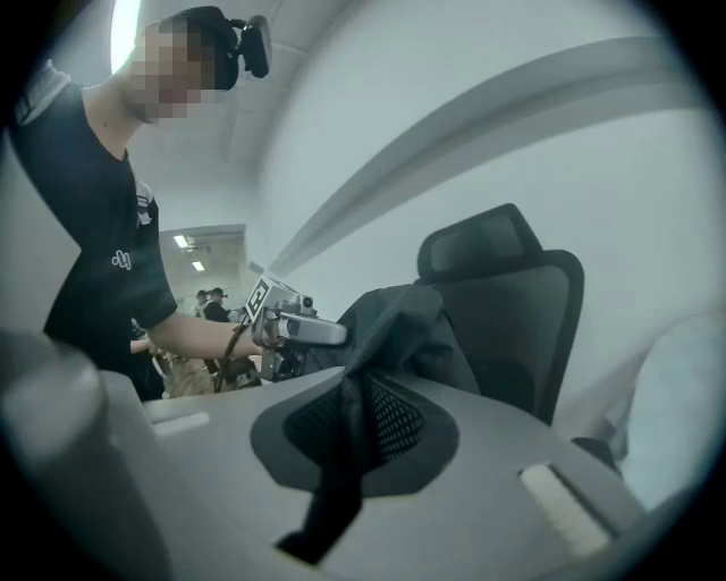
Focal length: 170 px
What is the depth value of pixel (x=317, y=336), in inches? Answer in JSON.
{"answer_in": 8.0}

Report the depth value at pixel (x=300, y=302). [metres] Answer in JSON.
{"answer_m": 0.276}

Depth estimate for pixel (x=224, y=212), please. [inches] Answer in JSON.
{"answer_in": 85.4}

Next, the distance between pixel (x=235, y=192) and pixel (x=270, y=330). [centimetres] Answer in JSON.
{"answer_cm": 330.1}

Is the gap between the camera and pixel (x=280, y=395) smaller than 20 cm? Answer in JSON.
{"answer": true}

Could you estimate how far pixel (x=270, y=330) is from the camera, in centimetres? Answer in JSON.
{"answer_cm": 22.5}

